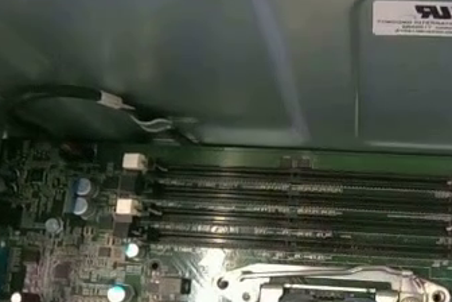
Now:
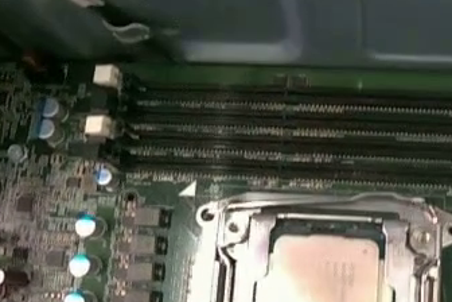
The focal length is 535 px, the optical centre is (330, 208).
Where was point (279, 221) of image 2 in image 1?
[285, 290]
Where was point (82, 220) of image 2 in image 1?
[113, 288]
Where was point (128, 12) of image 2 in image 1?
[153, 108]
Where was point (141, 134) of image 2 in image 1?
[164, 210]
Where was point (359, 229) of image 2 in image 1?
[356, 298]
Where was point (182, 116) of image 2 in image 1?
[199, 194]
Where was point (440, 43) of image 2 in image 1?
[426, 136]
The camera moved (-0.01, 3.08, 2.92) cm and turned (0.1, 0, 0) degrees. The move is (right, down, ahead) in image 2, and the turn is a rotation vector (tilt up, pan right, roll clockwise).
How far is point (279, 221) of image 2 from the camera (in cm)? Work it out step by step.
Same point in image 1: (285, 290)
Lens distortion: small
Corrected for the turn = (285, 290) rotated by (-0.1, 0, 0) degrees = (285, 291)
Parallax in y = 291 − 221 = 70 px
Pixels from centre = 291 − 208 = 83 px
Depth = (focal length × move down − pixels from centre × move ahead) / parallax = (535 × 3.08 − 83 × 2.92) / 70 = (1647.8 − 242.36) / 70 = 1405.44 / 70 = 20.1 cm
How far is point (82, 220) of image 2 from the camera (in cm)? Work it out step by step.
Same point in image 1: (113, 288)
Lens distortion: small
Corrected for the turn = (113, 288) rotated by (-0.1, 0, 0) degrees = (113, 289)
Parallax in y = 289 − 220 = 69 px
Pixels from centre = 289 − 208 = 81 px
Depth = (focal length × move down − pixels from centre × move ahead) / parallax = (535 × 3.08 − 81 × 2.92) / 69 = (1647.8 − 236.52) / 69 = 1411.28 / 69 = 20.5 cm
